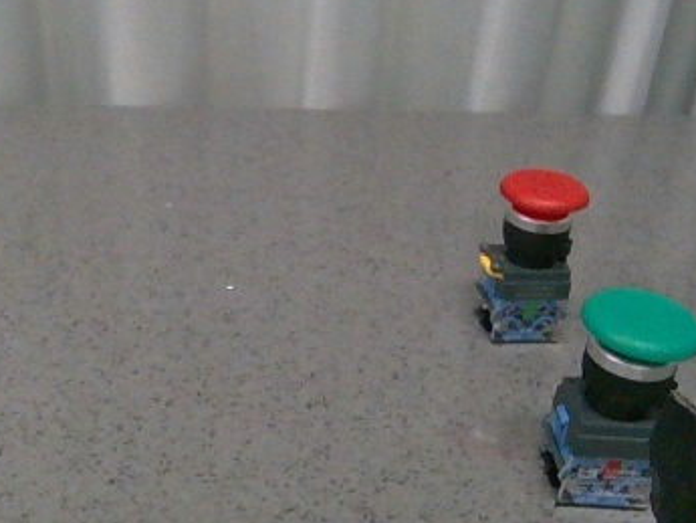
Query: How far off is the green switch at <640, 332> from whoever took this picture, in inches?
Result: 11.1 inches
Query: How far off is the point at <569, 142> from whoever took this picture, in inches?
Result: 25.5 inches
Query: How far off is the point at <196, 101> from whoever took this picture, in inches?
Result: 27.0 inches
